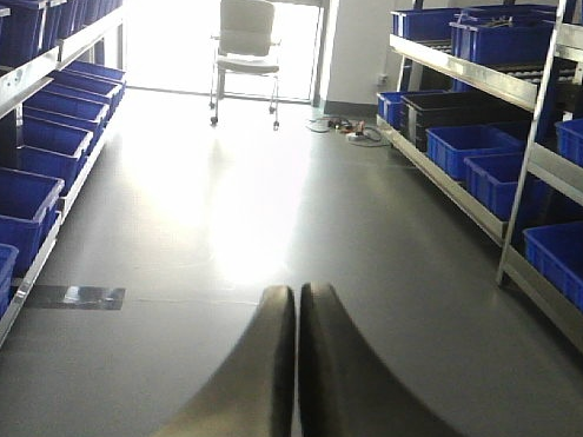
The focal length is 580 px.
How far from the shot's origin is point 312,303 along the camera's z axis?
10.7 cm

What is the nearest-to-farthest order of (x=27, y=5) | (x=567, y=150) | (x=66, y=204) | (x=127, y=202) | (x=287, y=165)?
1. (x=27, y=5)
2. (x=567, y=150)
3. (x=66, y=204)
4. (x=127, y=202)
5. (x=287, y=165)

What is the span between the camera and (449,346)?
73.24 inches

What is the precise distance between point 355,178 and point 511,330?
1.510 metres

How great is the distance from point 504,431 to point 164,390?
0.882m

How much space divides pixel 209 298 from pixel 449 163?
4.639 feet

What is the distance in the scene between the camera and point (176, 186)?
293.1 cm

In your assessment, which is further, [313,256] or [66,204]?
[313,256]

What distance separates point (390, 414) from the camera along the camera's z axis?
7.4 cm

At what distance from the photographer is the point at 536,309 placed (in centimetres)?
210.8

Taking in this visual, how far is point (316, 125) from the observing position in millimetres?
4411

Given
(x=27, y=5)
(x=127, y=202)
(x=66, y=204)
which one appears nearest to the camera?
(x=27, y=5)

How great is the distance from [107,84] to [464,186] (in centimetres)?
197.5

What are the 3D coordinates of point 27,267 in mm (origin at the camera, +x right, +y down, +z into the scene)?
(-692, 128, 1552)

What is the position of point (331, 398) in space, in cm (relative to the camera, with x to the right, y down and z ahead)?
(0.5, 2.3, 7.8)

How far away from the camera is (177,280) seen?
81.08 inches

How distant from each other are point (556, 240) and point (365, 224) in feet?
2.881

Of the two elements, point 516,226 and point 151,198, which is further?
point 151,198

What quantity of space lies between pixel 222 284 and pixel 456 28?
1.668 meters

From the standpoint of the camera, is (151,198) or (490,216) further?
(151,198)

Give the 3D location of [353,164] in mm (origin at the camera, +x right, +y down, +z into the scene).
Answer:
(385, -333, 3544)

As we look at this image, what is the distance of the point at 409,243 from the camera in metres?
2.545

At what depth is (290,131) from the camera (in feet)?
13.659
